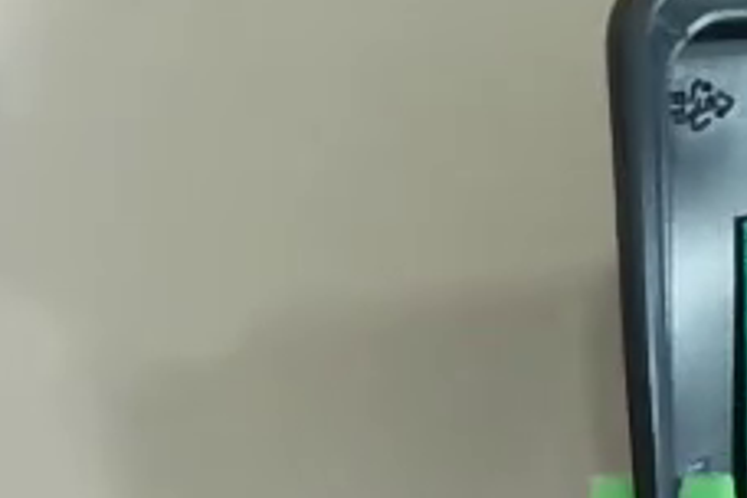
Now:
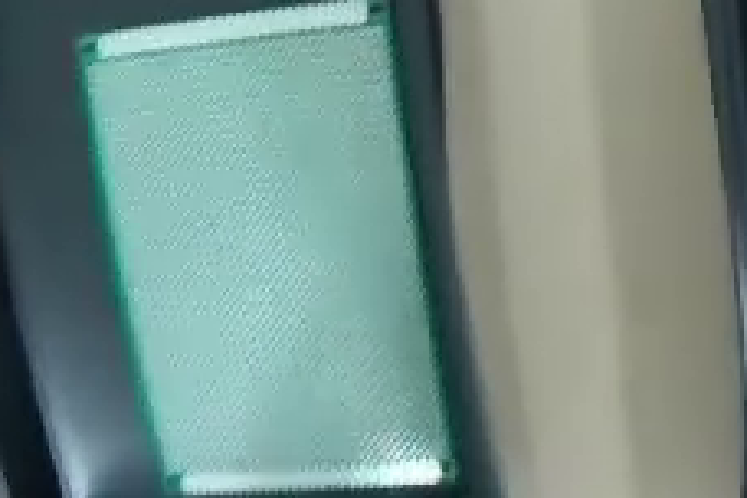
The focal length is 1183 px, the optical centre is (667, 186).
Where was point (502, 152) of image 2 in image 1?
out of view
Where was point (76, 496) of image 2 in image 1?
out of view
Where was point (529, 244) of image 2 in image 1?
out of view
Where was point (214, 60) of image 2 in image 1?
out of view
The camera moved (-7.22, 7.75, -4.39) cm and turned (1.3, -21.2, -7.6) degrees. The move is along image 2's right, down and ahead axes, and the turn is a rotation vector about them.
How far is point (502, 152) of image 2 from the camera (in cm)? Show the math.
In image 1: out of view, so can't triangulate
Estimated depth ≈ 27.3 cm
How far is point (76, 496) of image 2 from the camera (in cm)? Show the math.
In image 1: out of view, so can't triangulate
Estimated depth ≈ 28.4 cm
